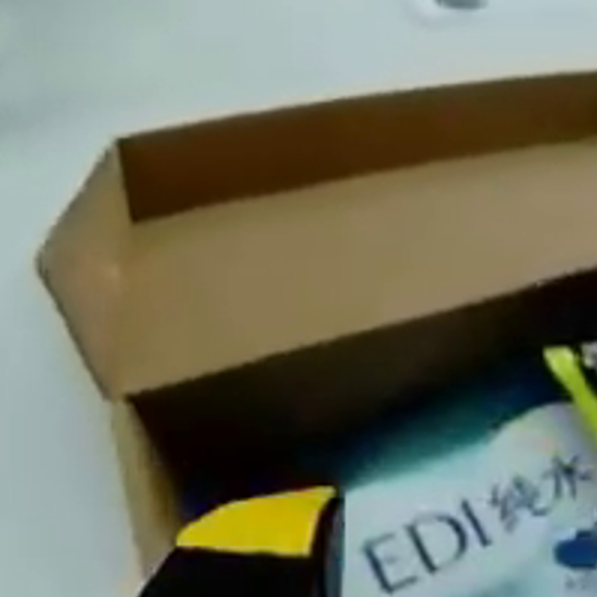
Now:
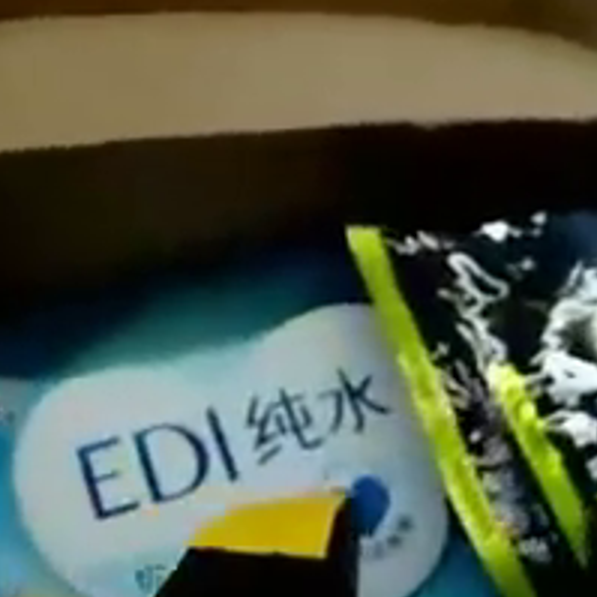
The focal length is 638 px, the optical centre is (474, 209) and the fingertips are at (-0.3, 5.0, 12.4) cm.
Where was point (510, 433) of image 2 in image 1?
out of view
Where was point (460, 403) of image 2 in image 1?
out of view
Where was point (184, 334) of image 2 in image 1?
[430, 446]
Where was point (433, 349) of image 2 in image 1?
out of view
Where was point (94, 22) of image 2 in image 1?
[272, 201]
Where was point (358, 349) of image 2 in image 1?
[566, 436]
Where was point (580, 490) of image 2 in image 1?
out of view
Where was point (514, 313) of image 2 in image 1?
out of view
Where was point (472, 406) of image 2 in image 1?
out of view
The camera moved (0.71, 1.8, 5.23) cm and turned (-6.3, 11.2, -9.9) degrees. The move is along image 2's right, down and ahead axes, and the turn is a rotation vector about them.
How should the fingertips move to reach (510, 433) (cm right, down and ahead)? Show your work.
In image 1: out of view, so can't triangulate
Depth by eye ≈ 13.8 cm
Right of the camera ≈ 0.8 cm
Down from the camera ≈ 5.1 cm
From the fingertips = (right, down, depth) - fingertips = (0.8, 5.1, 13.8) - (-0.3, 5.0, 12.4) = (1.1, 0.1, 1.4) cm
Between the fingers? maybe
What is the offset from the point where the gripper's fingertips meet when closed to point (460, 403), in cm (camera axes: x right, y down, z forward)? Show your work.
In image 1: out of view, so can't triangulate
Depth by eye ≈ 13.7 cm
Right of the camera = (x - centre x) × depth / focal length = (460 - 474) × 13.7 / 638 = -0.3 cm
Down from the camera = (y - centre y) × depth / focal length = (403 - 209) × 13.7 / 638 = 4.2 cm
From the fingertips = (right, down, depth) - fingertips = (-0.3, 4.2, 13.7) - (-0.3, 5.0, 12.4) = (0.0, -0.8, 1.3) cm
Between the fingers? maybe
